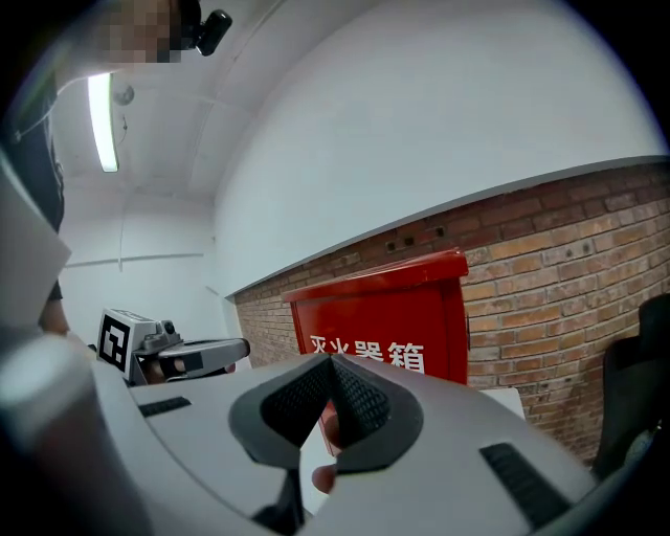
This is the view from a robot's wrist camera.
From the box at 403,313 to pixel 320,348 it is 0.188 metres.
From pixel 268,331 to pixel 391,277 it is 1.506 metres.
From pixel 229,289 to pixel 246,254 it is 0.745 metres.
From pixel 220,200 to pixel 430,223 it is 2.574 metres.
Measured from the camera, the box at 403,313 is 0.180 metres away.
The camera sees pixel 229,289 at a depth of 1.669 metres.
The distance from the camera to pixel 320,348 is 0.292 metres.
